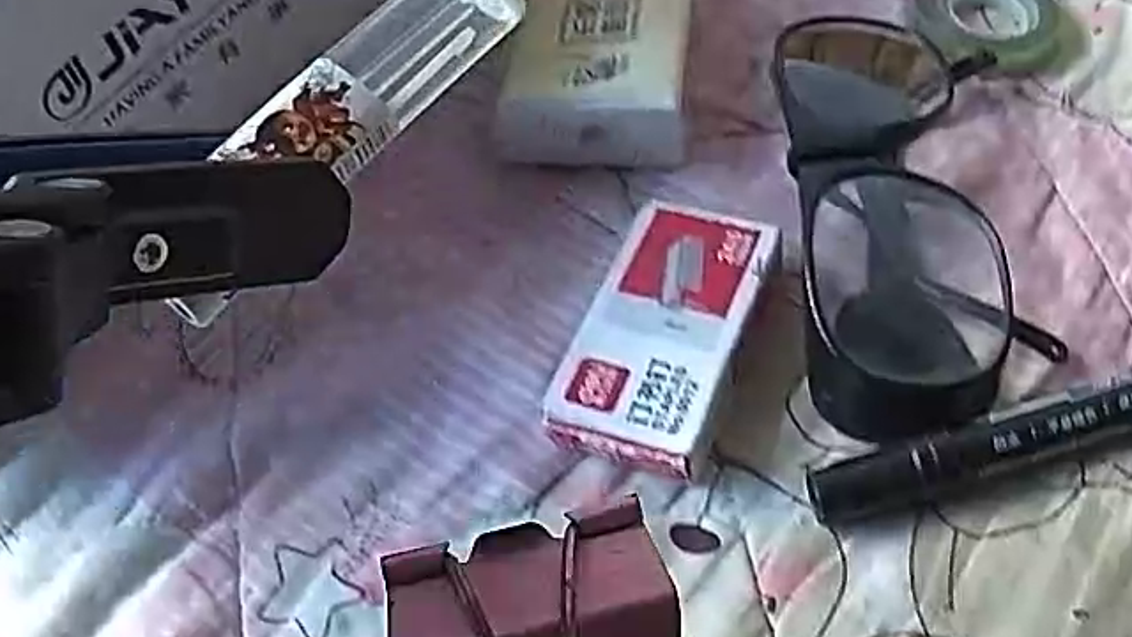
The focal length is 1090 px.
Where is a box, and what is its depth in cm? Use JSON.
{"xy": [648, 361], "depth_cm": 25.4}
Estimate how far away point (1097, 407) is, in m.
0.228
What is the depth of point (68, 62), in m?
0.264
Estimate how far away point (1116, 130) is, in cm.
28.3
